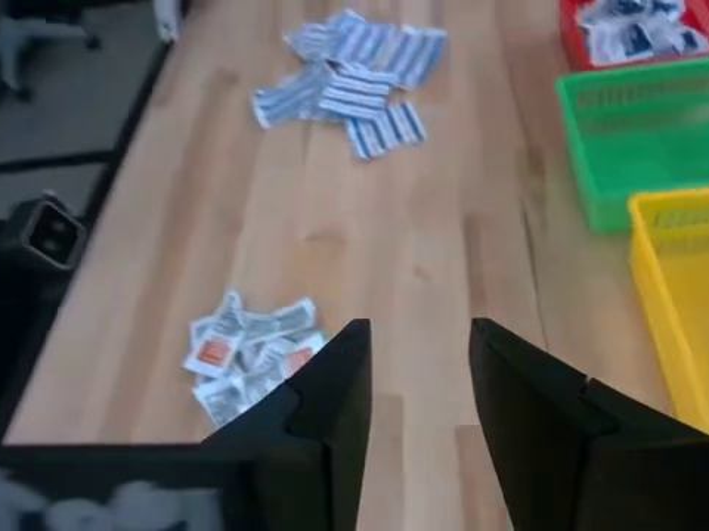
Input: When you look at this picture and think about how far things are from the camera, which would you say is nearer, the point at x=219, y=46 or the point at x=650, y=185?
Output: The closer one is the point at x=650, y=185.
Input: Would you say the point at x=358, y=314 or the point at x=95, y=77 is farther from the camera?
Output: That would be the point at x=95, y=77.
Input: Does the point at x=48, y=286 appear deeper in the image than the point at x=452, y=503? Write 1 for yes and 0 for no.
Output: 1
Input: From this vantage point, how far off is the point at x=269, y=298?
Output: 35.5 cm, roughly.
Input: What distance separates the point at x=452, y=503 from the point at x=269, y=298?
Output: Estimated: 18.3 cm.
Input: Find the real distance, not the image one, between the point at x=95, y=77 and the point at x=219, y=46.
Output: About 203.7 cm.
